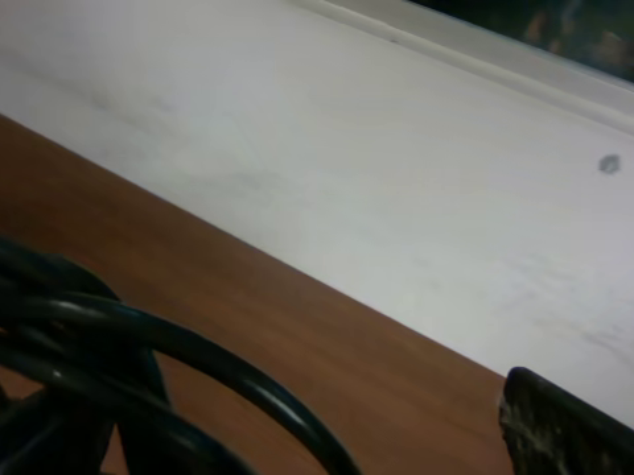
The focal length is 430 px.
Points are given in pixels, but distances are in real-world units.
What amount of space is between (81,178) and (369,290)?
51.4 centimetres

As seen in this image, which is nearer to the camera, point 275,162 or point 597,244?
point 597,244

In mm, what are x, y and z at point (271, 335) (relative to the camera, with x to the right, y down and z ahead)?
(-62, 132, 578)

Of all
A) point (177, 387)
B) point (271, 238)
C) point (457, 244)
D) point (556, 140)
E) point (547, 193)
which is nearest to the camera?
point (556, 140)

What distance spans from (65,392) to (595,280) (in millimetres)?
539

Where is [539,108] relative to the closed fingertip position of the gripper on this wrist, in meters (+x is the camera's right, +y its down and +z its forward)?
(0.215, -0.158, 0.316)

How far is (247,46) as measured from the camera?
50.5 centimetres

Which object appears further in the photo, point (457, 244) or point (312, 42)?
point (457, 244)

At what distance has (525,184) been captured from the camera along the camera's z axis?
0.455 meters

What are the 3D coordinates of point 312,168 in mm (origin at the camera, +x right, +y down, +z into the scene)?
(-6, -90, 560)

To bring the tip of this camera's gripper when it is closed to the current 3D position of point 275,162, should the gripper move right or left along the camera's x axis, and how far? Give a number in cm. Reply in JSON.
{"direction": "left", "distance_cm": 5.6}

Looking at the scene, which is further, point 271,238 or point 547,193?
point 271,238

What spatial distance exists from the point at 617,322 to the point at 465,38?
0.365 metres

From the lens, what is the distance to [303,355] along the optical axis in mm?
567

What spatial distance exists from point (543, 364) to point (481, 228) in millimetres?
223

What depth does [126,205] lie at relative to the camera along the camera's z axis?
2.275 feet

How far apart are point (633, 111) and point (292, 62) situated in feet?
1.128

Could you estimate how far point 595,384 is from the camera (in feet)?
1.826

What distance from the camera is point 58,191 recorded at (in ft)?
2.233

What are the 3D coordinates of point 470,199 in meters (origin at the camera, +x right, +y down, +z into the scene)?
(0.176, -0.043, 0.491)

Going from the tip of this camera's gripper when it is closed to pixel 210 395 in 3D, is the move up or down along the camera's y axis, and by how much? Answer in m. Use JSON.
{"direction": "down", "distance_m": 0.150}

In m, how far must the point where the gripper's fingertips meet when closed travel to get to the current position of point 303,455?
0.430

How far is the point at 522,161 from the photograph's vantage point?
0.444 metres

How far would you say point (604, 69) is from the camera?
42.5 cm

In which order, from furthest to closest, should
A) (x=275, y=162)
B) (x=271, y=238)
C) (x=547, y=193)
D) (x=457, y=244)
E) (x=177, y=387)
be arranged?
(x=271, y=238)
(x=275, y=162)
(x=457, y=244)
(x=177, y=387)
(x=547, y=193)

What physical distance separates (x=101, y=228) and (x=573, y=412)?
26.95 inches

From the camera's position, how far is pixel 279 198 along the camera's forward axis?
61.4cm
